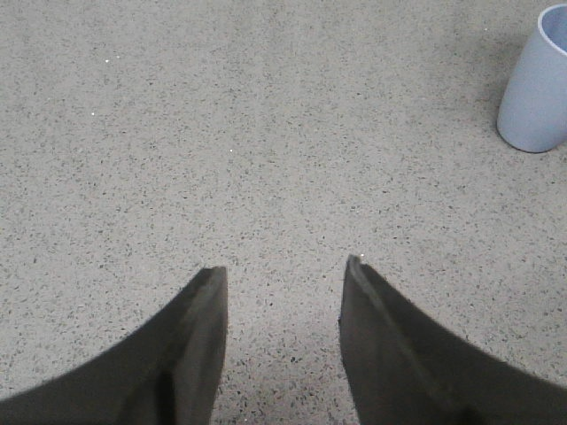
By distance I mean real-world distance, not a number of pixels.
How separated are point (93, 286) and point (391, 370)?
0.276 metres

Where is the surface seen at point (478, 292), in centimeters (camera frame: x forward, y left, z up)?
(31.4, -14.0, -7.2)

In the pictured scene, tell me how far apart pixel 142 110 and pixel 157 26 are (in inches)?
5.10

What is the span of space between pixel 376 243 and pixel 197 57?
0.269 metres

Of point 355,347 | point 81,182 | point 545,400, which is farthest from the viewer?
point 81,182

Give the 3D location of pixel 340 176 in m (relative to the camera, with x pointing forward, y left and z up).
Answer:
(0.370, -0.048, 0.014)

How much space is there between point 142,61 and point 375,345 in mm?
426

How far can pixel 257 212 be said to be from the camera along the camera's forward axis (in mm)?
347

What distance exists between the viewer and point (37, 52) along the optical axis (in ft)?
1.476

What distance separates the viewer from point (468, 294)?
31.3 centimetres

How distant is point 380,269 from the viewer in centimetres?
32.1

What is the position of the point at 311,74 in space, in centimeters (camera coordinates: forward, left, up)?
(44.3, -2.8, 12.0)

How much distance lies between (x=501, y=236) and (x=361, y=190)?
11.3 cm

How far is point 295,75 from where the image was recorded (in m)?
0.442

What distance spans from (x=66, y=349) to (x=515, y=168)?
375 millimetres

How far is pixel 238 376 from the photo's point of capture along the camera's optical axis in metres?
0.277

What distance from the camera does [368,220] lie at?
0.346 metres

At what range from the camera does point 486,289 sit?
31.5 centimetres

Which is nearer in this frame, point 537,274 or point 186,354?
point 186,354

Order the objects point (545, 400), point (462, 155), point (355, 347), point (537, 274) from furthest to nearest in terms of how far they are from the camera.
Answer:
point (462, 155) > point (537, 274) > point (355, 347) > point (545, 400)

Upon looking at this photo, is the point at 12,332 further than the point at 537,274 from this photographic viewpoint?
No

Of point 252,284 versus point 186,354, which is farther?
point 252,284

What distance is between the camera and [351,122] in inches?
15.99
